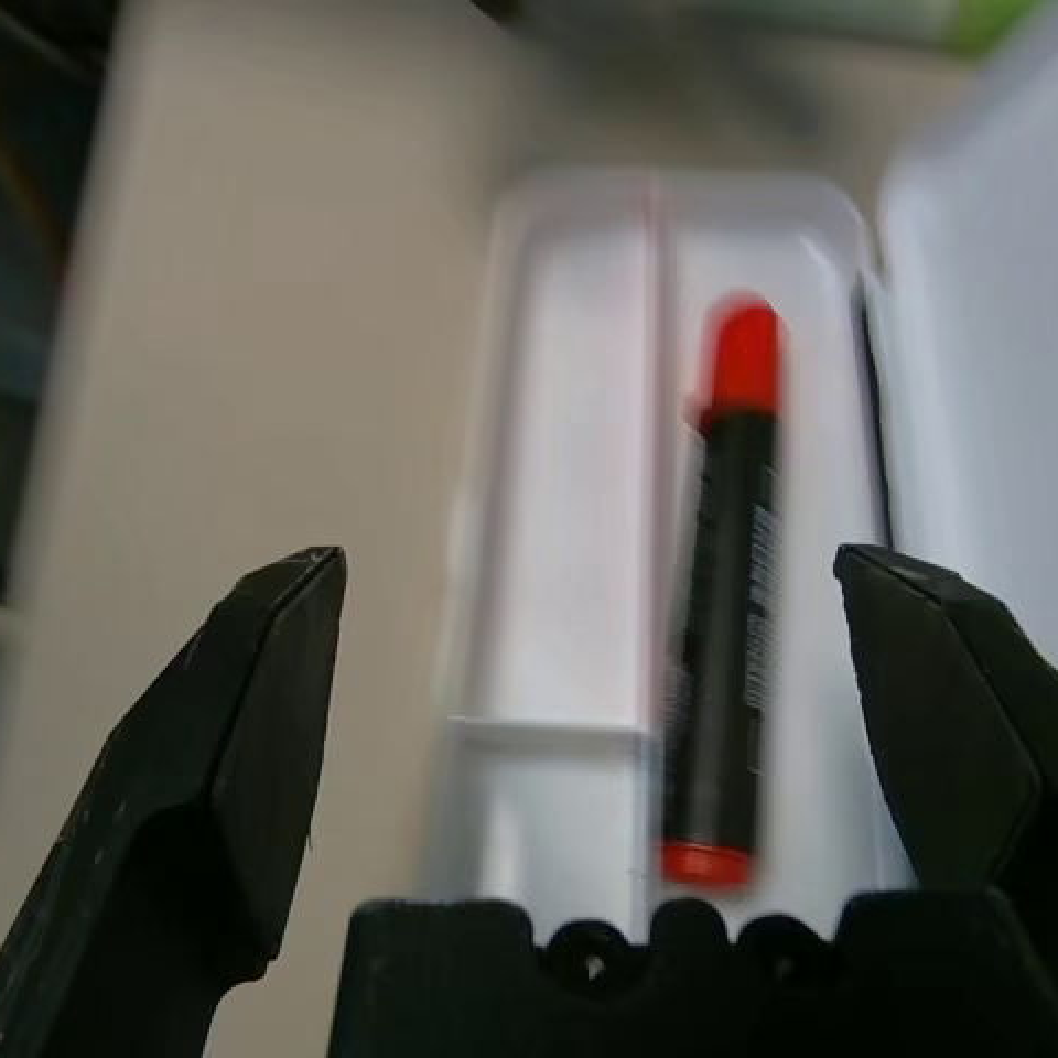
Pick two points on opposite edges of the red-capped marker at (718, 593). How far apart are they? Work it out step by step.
Real size ≈ 1.5 cm
Edge pixels: (689, 592), (771, 597)
Size in pixels = √((771 − 689)² + (597 − 592)²) = 82 px
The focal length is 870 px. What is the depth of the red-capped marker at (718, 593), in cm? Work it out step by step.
Depth = focal length × real size ÷ size in pixels = 870 × 1.5 ÷ 82 = 15.9 cm
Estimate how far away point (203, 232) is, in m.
0.231
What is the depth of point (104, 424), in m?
0.207
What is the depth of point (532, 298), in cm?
21.1
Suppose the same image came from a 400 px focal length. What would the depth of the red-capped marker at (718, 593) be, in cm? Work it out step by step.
Depth = focal length × real size ÷ size in pixels = 400 × 1.5 ÷ 82 = 7.3 cm
